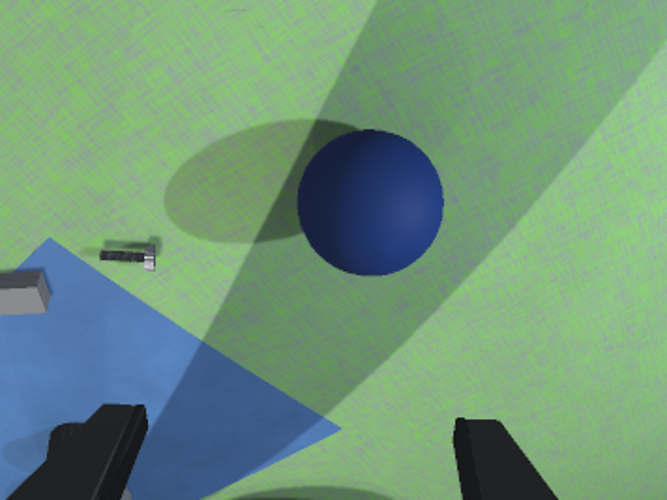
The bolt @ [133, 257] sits 342 mm from the camera.
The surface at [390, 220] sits 274 mm from the camera.
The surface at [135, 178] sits 321 mm from the camera.
